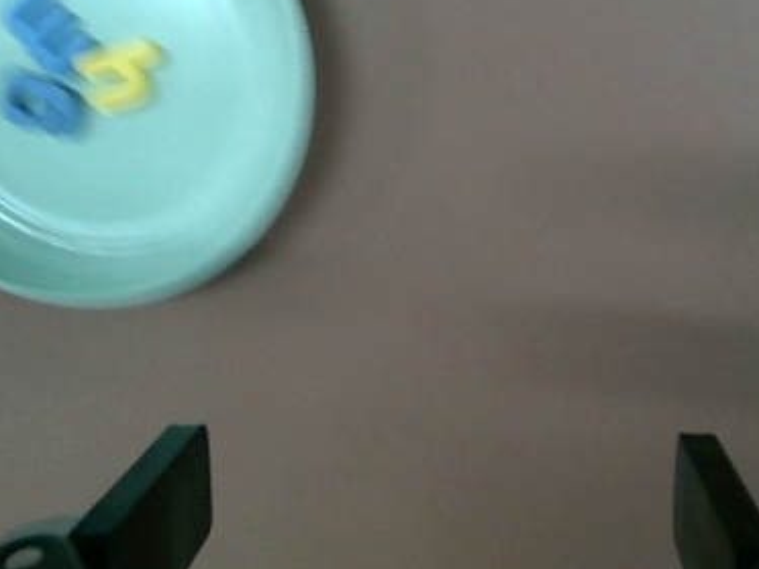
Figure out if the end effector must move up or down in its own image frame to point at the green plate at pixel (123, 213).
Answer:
Up
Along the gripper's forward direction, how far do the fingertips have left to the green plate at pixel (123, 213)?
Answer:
Approx. 0.188 m
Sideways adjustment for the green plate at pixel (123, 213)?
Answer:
0.155 m to the left
